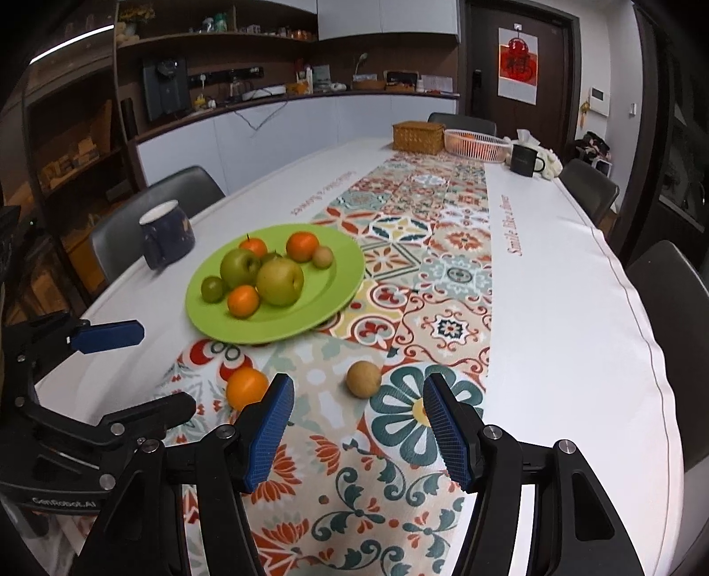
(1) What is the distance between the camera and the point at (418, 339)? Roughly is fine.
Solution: 25 centimetres
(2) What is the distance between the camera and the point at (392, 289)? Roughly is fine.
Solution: 30 centimetres
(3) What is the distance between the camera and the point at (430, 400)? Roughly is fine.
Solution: 11 centimetres
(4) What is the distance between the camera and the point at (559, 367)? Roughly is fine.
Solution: 21 centimetres
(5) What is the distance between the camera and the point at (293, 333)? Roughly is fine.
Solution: 23 centimetres
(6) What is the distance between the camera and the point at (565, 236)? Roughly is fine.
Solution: 40 centimetres
